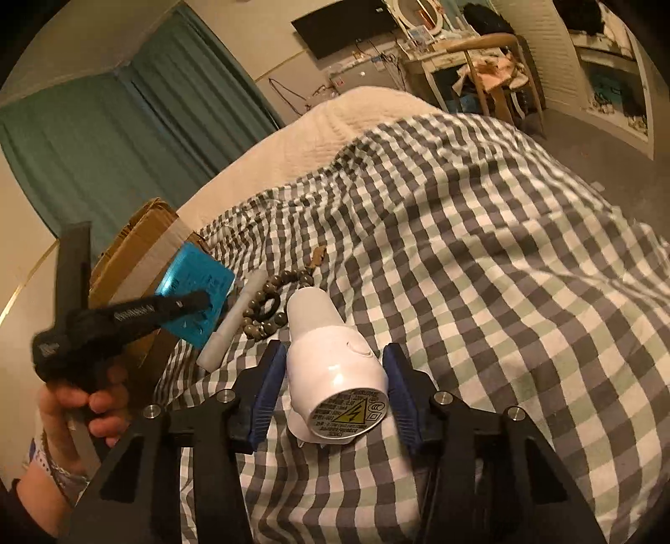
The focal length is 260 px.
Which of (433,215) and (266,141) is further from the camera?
(266,141)

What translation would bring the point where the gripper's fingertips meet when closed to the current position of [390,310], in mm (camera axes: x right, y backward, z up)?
(33, -27, 18)

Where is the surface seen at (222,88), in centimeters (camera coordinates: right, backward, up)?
(-98.3, -163.8, 168.7)

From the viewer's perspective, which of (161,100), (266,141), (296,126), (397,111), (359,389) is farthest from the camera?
(161,100)

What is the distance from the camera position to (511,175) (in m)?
0.150

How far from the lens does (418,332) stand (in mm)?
129

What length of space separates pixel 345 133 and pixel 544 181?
0.293 m

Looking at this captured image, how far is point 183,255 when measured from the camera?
226mm

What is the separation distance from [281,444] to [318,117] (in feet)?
1.612

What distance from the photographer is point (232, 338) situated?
0.751 feet

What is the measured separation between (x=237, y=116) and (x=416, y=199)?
2.370m

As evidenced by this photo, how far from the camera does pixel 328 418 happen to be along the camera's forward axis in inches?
3.49

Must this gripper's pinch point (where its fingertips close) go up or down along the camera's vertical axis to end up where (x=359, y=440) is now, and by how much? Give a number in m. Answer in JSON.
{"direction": "down", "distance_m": 0.036}

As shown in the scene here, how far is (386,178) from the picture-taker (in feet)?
0.769

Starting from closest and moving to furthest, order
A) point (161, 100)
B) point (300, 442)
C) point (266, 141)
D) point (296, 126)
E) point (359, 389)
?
point (359, 389), point (300, 442), point (296, 126), point (266, 141), point (161, 100)

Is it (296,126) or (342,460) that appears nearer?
(342,460)

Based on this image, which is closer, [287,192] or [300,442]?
[300,442]

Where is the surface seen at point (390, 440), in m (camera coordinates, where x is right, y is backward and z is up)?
(0.023, -0.090, -0.066)

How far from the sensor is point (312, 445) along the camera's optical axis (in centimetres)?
11.9

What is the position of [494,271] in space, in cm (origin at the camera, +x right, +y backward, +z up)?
(8.6, -12.0, 0.5)

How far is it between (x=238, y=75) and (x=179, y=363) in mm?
2344

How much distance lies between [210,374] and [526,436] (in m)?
0.224

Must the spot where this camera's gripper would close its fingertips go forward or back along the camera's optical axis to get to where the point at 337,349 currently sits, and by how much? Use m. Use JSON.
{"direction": "back", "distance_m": 0.031}

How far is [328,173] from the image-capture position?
338 millimetres

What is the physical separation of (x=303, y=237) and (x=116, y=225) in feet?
5.163

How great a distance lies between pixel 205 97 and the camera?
1672 millimetres

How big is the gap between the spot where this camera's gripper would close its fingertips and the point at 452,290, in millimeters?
73
